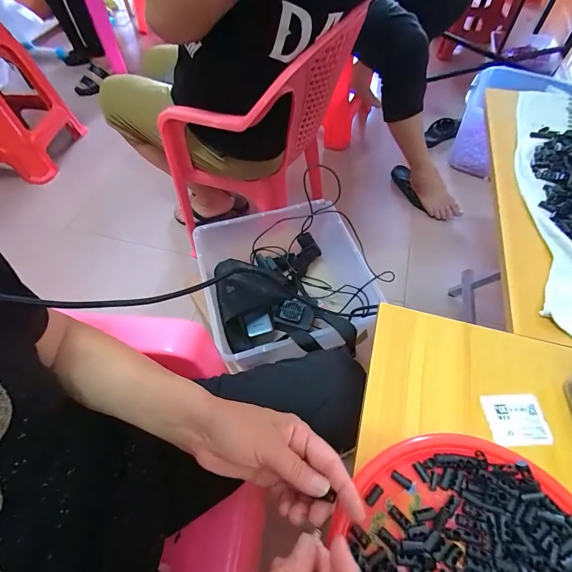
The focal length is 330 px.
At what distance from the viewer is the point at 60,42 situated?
5.367 feet

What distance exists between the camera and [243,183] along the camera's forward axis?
0.857 metres

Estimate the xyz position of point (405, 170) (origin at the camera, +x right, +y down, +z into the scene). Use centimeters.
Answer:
(44.9, -43.6, 123.3)

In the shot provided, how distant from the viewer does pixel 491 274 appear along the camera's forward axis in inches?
34.65

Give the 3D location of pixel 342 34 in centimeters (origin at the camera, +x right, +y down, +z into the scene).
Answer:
(9.7, -43.0, 56.0)

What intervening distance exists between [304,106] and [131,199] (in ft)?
4.418

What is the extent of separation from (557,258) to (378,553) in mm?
428

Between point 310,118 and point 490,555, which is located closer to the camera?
point 490,555

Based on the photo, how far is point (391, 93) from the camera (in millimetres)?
1119

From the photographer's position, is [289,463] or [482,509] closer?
[289,463]

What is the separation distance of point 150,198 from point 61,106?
0.523 metres

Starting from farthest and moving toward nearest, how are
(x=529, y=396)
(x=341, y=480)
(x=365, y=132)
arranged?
(x=365, y=132)
(x=529, y=396)
(x=341, y=480)

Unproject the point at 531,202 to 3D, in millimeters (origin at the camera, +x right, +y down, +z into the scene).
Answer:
(383, -130, 511)

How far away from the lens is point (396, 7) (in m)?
0.858

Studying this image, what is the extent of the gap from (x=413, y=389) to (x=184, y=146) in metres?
0.696

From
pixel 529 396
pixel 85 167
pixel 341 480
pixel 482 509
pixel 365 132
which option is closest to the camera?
pixel 341 480

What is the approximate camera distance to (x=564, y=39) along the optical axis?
5.634ft

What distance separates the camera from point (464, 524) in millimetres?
289

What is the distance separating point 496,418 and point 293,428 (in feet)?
0.741

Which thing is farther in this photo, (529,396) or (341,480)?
(529,396)

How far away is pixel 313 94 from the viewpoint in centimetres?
67.4

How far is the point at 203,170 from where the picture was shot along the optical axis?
83.0 cm

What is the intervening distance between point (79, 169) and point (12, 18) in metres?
0.719
